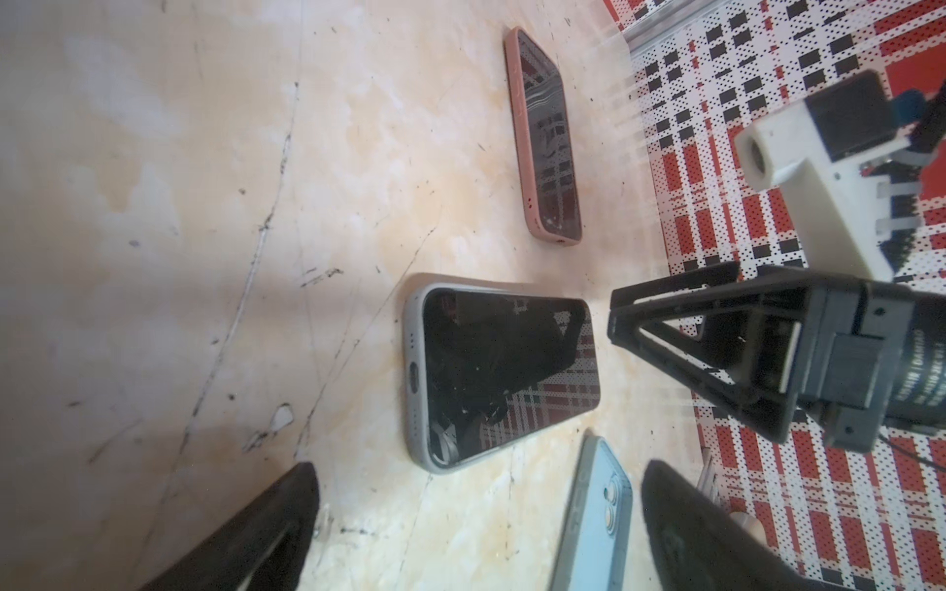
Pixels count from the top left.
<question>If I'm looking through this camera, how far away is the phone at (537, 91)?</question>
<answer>251 mm</answer>
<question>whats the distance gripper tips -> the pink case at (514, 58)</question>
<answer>255 mm</answer>
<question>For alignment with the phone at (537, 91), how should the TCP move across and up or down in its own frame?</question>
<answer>right 46 mm, up 102 mm</answer>
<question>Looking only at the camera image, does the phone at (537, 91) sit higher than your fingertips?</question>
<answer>yes</answer>
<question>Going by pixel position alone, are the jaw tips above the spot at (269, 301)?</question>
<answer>no</answer>
